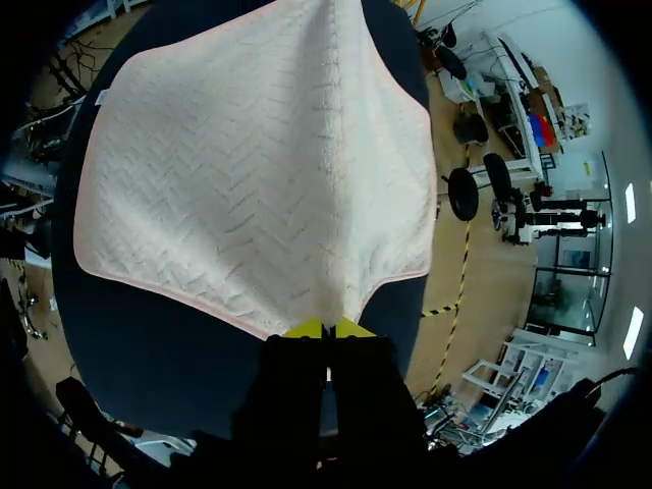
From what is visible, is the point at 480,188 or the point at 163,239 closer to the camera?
the point at 163,239

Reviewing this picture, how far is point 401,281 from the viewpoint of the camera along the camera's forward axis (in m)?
0.348

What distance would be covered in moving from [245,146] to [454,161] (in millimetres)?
1770

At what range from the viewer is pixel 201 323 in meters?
0.227

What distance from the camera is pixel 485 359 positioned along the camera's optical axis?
78.13 inches

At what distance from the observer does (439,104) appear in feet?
4.560

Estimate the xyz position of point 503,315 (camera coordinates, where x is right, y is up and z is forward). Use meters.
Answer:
(2.330, -0.992, 2.068)

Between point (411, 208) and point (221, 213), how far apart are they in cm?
26.5

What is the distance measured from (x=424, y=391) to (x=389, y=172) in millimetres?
2069

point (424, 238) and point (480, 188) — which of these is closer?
point (424, 238)

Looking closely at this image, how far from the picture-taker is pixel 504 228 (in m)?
1.878

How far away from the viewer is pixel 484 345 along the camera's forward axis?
190.4cm

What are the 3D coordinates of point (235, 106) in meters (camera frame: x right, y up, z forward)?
(-0.102, 0.145, 0.181)

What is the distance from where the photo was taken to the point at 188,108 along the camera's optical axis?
0.169 meters

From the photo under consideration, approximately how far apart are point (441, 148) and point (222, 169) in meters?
1.672

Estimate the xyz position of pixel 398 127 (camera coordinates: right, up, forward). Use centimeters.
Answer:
(10.9, 18.3, 29.9)

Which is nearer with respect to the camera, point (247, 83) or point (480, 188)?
point (247, 83)

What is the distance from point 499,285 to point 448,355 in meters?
1.089

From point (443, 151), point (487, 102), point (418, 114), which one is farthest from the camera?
point (487, 102)

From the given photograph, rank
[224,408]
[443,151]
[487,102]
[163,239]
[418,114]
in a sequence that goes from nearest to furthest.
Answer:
[163,239] → [224,408] → [418,114] → [443,151] → [487,102]

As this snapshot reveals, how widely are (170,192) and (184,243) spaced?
5.7 cm

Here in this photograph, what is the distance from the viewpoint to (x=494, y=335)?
6.589ft

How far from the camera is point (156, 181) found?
162 millimetres
